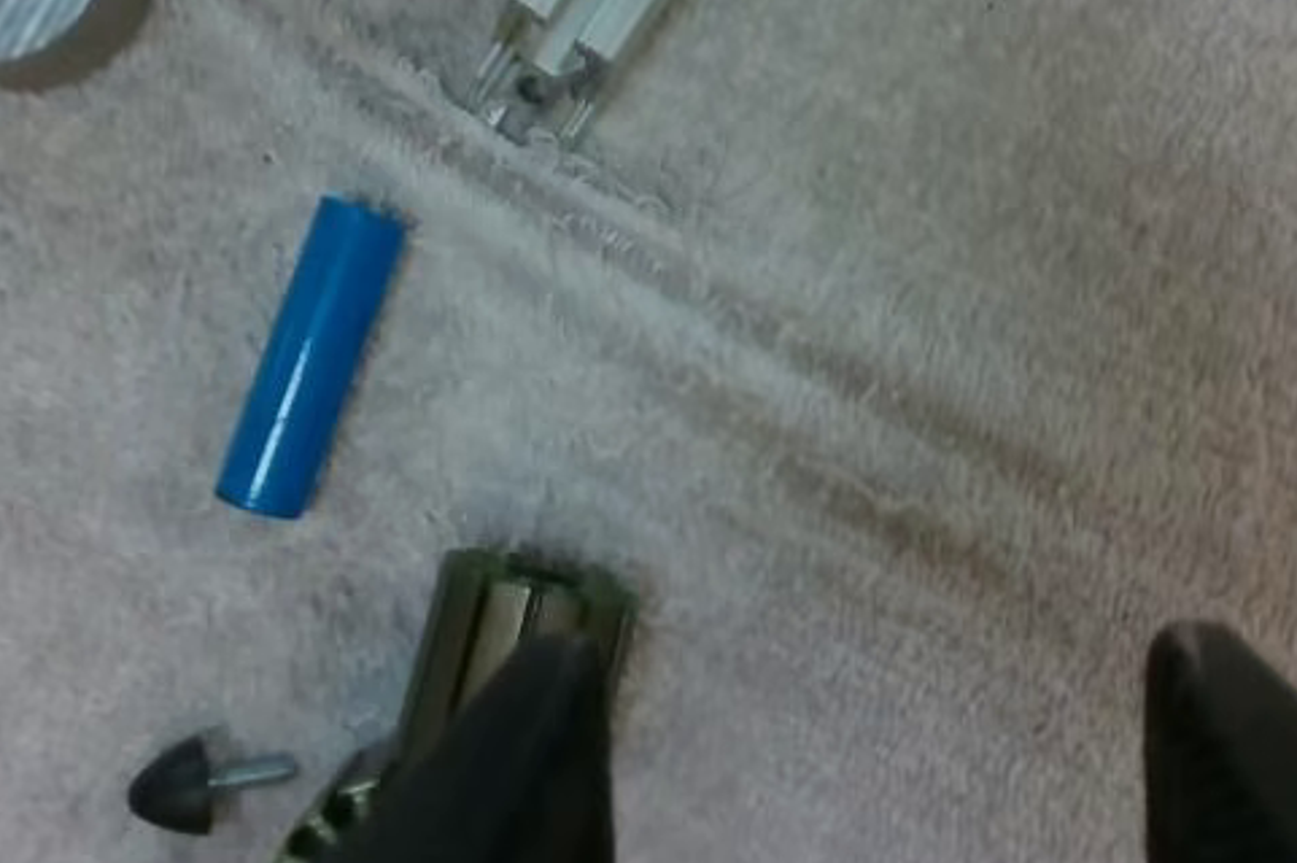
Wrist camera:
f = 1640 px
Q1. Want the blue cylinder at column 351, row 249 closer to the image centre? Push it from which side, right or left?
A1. left

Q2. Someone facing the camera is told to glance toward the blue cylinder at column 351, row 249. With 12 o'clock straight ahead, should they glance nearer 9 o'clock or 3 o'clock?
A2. 3 o'clock

